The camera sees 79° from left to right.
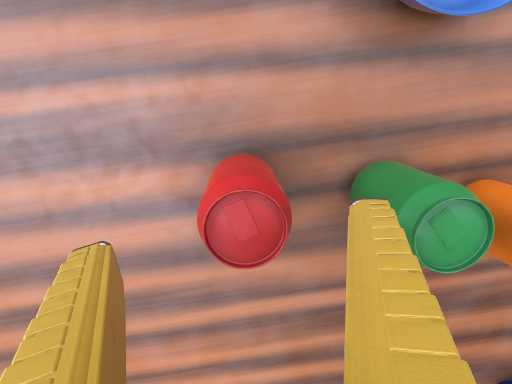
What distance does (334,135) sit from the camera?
279mm

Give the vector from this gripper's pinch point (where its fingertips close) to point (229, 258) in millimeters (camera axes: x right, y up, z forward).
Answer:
(-5, -13, 22)

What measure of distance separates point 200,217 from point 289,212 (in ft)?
0.18

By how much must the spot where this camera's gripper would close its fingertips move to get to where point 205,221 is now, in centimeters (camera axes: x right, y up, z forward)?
(-1.8, 1.1, 1.2)

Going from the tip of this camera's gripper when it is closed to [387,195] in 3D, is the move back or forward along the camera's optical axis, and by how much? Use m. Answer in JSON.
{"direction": "forward", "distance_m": 0.054}

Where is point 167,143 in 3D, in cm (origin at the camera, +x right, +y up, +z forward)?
(-7.7, 4.2, 27.2)

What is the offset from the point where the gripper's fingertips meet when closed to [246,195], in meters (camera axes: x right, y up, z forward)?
(0.006, 0.025, 0.012)

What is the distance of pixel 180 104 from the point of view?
0.26m

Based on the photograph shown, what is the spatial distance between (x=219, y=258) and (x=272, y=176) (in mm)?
68

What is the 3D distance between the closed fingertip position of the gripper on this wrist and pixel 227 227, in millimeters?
19

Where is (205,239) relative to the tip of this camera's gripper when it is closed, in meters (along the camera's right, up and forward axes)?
(-0.018, 0.000, 0.015)

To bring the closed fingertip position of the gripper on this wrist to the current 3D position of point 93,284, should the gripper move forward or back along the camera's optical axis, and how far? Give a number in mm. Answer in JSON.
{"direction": "back", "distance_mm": 49}

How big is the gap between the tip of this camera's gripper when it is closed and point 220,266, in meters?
0.15

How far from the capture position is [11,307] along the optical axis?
0.31 meters

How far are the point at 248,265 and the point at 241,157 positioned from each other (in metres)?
0.09

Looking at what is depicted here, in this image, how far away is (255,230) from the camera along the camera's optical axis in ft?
0.60

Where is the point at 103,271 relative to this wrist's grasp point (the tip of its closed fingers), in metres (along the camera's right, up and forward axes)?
(-0.052, -0.005, -0.037)

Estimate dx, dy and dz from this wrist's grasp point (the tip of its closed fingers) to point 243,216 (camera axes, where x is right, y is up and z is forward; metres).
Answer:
(0.004, 0.013, 0.014)

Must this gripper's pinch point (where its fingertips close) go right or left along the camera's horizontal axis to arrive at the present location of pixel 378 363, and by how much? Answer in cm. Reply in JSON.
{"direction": "right", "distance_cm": 3.6}

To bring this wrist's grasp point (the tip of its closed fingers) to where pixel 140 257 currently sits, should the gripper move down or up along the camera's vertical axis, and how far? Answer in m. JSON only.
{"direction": "down", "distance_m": 0.035}
